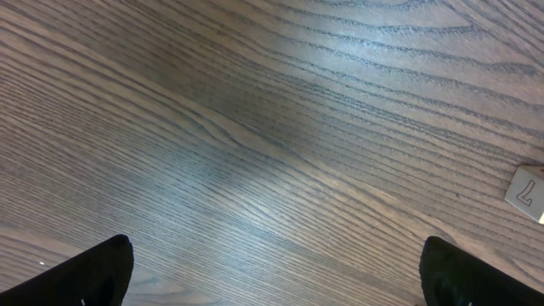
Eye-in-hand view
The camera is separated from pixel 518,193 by 197 millimeters.
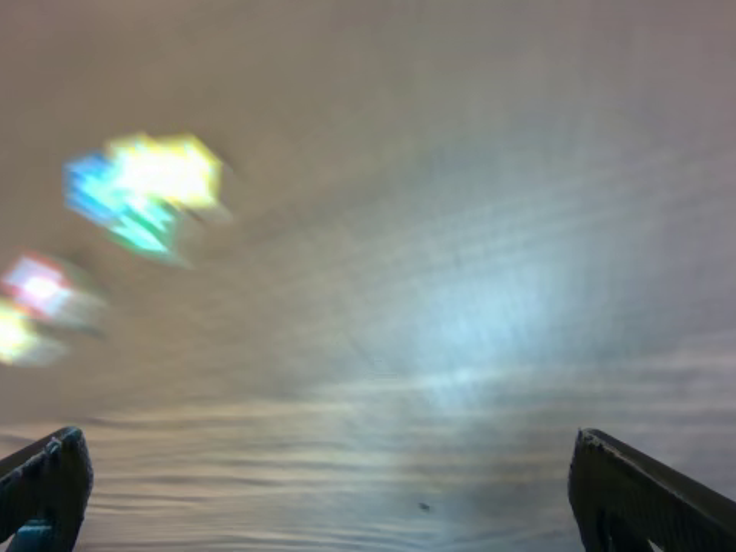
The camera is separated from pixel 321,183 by 294 millimeters.
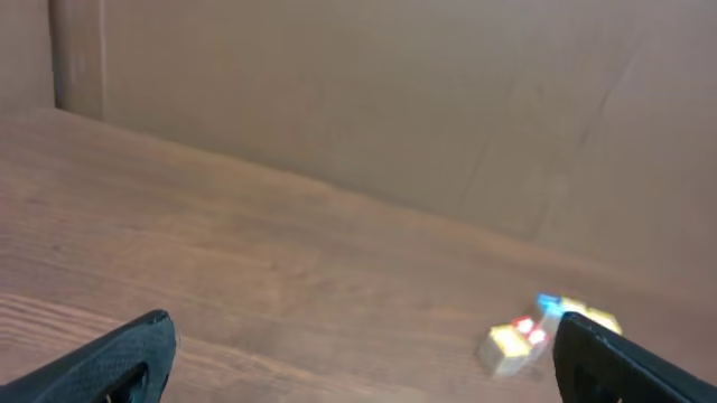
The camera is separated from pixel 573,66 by 528 millimeters.
